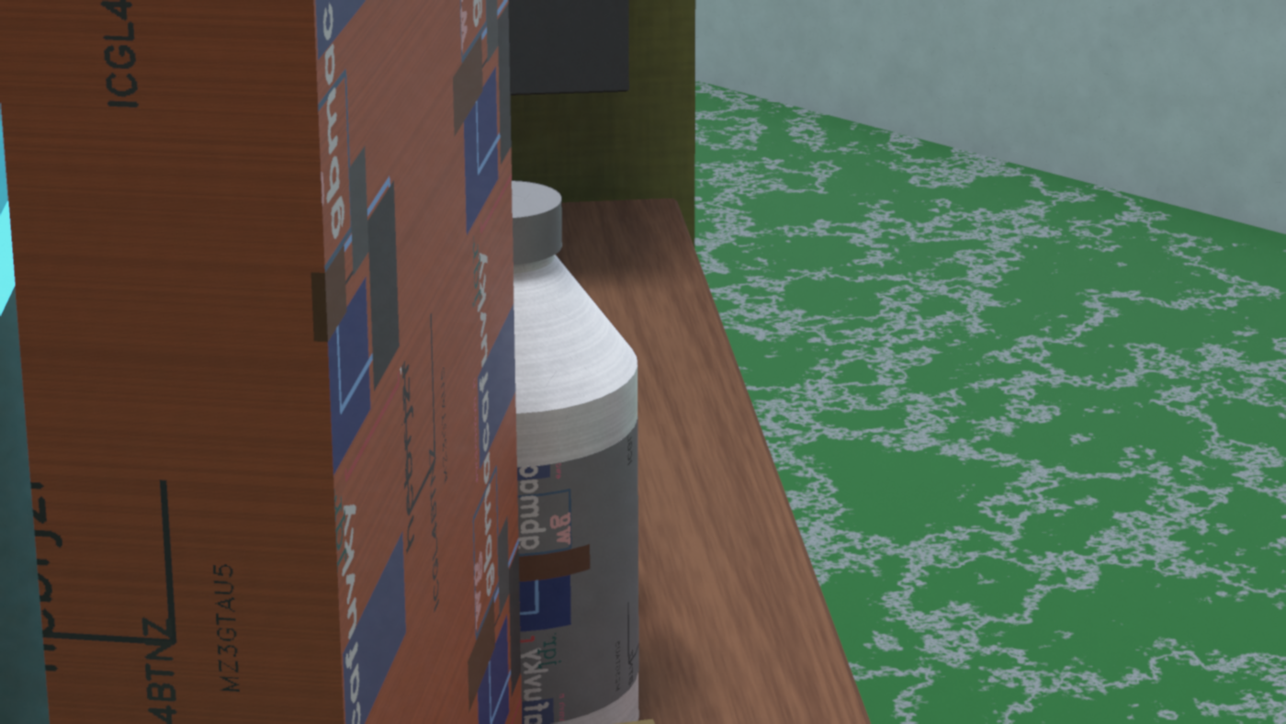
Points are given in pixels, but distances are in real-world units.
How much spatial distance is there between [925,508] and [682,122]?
1.683 m

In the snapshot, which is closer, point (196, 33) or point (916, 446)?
point (196, 33)

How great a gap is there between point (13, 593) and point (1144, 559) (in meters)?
2.223

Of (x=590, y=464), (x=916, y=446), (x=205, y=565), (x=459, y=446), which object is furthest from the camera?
(x=916, y=446)

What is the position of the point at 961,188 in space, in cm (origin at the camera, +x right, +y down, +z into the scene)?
(37.3, -20.3, 383.0)

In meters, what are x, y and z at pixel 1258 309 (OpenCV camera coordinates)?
(0.653, -0.056, 3.462)

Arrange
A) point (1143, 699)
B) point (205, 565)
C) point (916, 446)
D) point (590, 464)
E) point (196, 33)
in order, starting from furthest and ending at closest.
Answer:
1. point (916, 446)
2. point (1143, 699)
3. point (590, 464)
4. point (205, 565)
5. point (196, 33)

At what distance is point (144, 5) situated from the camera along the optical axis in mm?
590

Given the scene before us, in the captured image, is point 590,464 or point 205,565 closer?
point 205,565

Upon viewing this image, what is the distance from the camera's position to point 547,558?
86.3 centimetres

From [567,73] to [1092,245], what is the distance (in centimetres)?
254.2

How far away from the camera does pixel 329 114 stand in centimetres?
60.2

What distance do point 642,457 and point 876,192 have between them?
2.756m

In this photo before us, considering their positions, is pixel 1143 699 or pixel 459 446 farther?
pixel 1143 699

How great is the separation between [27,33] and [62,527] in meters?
0.099

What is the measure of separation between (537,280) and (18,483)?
162mm

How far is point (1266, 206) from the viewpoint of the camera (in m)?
3.688

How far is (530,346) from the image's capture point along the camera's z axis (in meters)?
0.850

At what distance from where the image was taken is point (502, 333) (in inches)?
31.50

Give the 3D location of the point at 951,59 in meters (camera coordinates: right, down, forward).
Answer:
(0.371, -0.365, 3.938)

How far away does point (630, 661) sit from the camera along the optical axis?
0.897 meters

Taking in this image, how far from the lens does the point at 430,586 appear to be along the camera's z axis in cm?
72.2

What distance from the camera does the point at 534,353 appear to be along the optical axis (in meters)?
0.850
